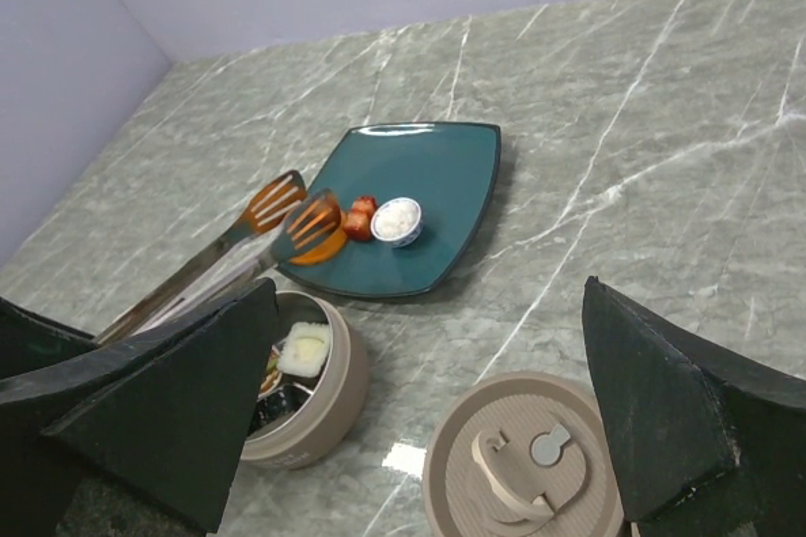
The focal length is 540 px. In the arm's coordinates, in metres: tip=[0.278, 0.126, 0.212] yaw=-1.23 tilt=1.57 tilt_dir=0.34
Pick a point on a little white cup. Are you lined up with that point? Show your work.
Little white cup: pixel (398, 220)
Spot straight below the gripper: (567, 473)
Offset right in the image ≈ -0.103 m
Offset up in the image ≈ 0.191 m
Image right, in the arm's axes = (cos(yaw), sin(yaw)) = (cos(-1.23), sin(-1.23)) = (0.334, -0.942)
Image up, in the arm's axes = (-sin(yaw), cos(yaw)) = (0.942, 0.334)
Move = offset right · image right + offset up · image up = -0.103 · (0.334, -0.942) + 0.191 · (0.942, 0.334) = (0.146, 0.161) m
Goal = tip + move = (0.278, 0.126) + (0.146, 0.161) = (0.424, 0.287) m
Length of the move = √(0.146² + 0.161²) = 0.217 m
Lined up (within 0.02 m)? 0.217 ≥ 0.02, so no
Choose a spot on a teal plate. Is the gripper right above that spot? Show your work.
Teal plate: pixel (435, 176)
Spot straight below the gripper: (567, 473)
Offset right in the image ≈ -0.081 m
Offset up in the image ≈ 0.253 m
Image right, in the arm's axes = (cos(yaw), sin(yaw)) = (cos(-1.23), sin(-1.23)) = (0.334, -0.942)
Image up, in the arm's axes = (-sin(yaw), cos(yaw)) = (0.942, 0.334)
Move = offset right · image right + offset up · image up = -0.081 · (0.334, -0.942) + 0.253 · (0.942, 0.334) = (0.211, 0.161) m
Goal = tip + move = (0.278, 0.126) + (0.211, 0.161) = (0.489, 0.287) m
Length of the move = √(0.211² + 0.161²) = 0.265 m
Lined up (within 0.02 m)? 0.265 ≥ 0.02, so no
